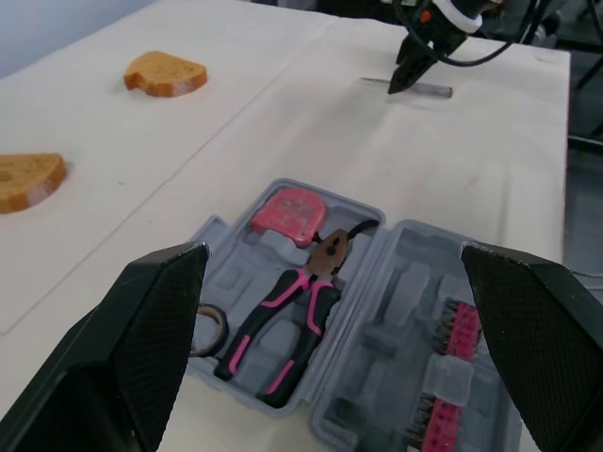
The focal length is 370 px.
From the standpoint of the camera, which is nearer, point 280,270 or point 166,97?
point 280,270

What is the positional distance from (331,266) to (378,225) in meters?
0.064

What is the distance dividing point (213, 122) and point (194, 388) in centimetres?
33.5

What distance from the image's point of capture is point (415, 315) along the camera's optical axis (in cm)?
28.2

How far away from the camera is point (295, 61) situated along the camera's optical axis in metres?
0.592

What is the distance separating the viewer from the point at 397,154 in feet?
1.408

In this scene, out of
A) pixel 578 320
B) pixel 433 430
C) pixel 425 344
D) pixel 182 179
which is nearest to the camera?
pixel 578 320

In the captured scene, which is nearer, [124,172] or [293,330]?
[293,330]

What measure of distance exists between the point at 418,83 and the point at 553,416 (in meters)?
0.522

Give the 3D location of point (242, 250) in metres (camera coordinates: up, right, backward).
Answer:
(-0.023, -0.053, -0.326)

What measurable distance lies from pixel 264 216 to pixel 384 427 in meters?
0.195

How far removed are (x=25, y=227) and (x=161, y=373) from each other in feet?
1.266

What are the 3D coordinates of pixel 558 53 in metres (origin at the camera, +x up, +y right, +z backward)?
(0.279, 0.415, -0.603)

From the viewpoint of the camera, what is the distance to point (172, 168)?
422mm

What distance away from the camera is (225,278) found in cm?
31.0

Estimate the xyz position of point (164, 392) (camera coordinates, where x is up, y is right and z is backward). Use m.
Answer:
(-0.033, -0.027, -0.072)

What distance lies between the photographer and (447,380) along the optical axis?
24.5 cm

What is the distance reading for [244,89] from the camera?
1.762ft

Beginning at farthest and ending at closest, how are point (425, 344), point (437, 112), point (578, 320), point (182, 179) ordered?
point (437, 112), point (182, 179), point (425, 344), point (578, 320)

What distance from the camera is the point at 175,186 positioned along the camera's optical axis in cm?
40.1

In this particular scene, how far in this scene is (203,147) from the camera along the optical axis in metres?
0.448

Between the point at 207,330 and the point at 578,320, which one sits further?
the point at 207,330

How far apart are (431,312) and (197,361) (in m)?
0.176
